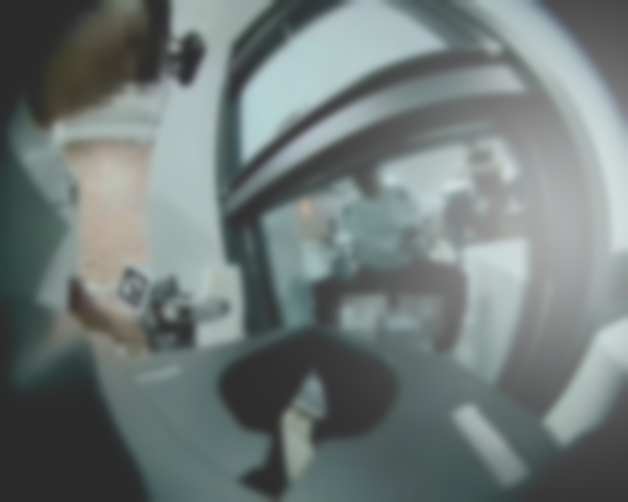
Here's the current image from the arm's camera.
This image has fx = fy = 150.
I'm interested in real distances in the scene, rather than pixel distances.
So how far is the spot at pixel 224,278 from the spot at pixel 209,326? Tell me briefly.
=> Around 3.2 inches.
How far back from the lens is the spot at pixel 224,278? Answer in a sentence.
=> I'd say 8.6 inches.
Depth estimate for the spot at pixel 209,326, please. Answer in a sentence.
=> That's 7.5 inches.
